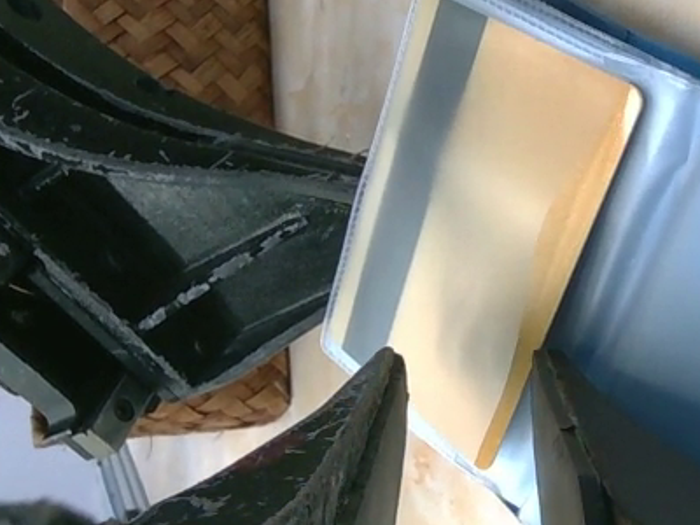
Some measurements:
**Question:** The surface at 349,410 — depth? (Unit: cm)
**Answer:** 10.8 centimeters.

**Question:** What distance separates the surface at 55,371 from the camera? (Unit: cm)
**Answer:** 18.8 centimeters.

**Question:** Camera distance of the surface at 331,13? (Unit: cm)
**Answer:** 27.8 centimeters.

